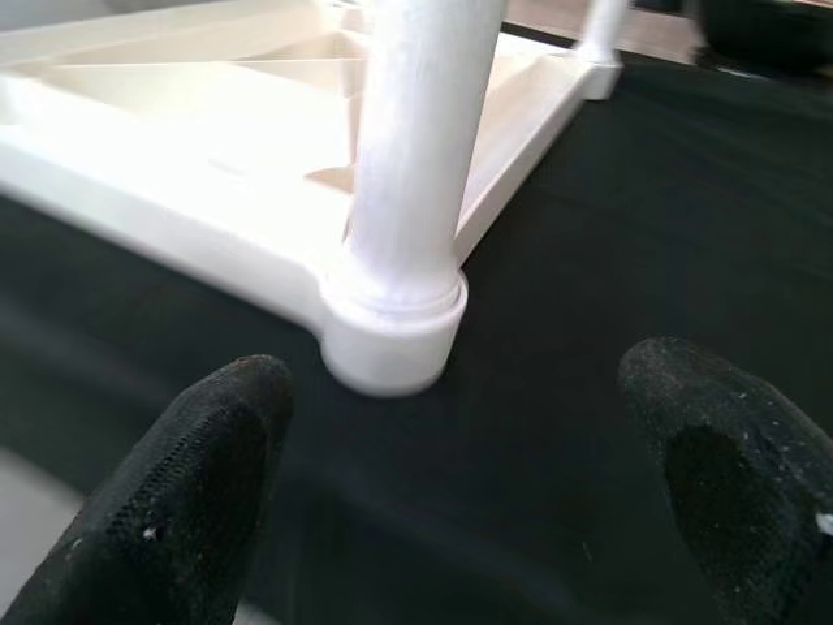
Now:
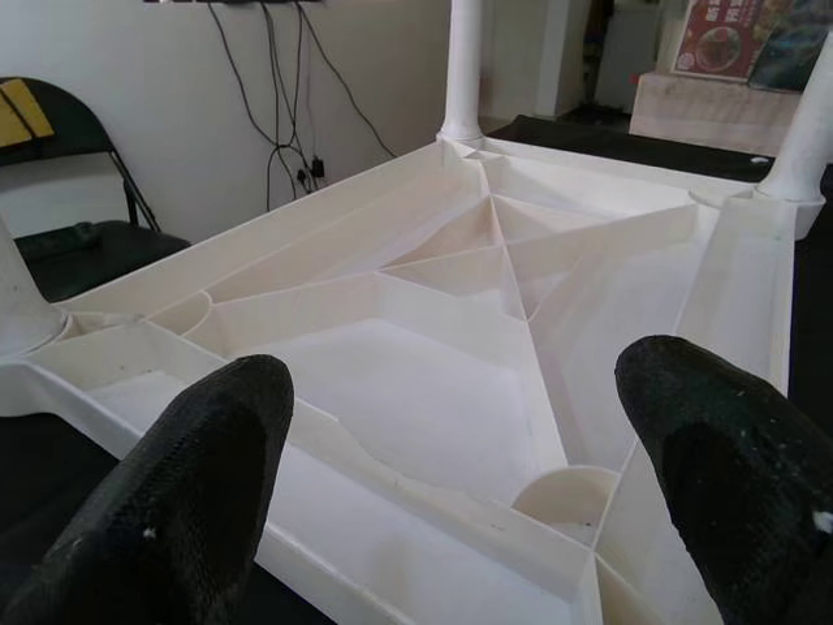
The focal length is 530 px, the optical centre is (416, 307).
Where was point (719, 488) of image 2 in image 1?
on the gripper
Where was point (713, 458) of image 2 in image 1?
on the gripper
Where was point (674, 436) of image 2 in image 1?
on the gripper
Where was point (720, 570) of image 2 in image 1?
on the gripper
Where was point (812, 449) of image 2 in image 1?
on the gripper
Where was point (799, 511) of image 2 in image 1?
on the gripper
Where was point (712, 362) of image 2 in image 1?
on the gripper
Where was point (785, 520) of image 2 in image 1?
on the gripper
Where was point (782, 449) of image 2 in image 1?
on the gripper
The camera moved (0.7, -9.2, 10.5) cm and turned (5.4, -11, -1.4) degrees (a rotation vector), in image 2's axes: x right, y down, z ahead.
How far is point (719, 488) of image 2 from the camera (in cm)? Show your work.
Same point in image 1: it moves with the camera, so can't triangulate
Depth by eye: about 7.1 cm
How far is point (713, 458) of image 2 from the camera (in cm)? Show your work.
Same point in image 1: it moves with the camera, so can't triangulate
Depth by eye: about 7.2 cm
